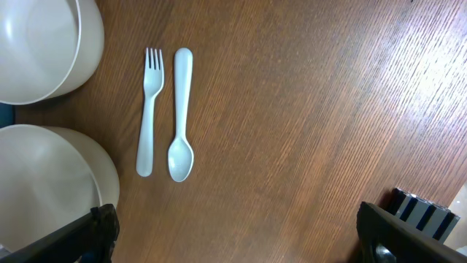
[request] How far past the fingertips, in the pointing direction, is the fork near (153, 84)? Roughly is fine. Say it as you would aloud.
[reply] twenty-one centimetres
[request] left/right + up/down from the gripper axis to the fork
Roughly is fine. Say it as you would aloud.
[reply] ten centimetres to the left / zero centimetres up
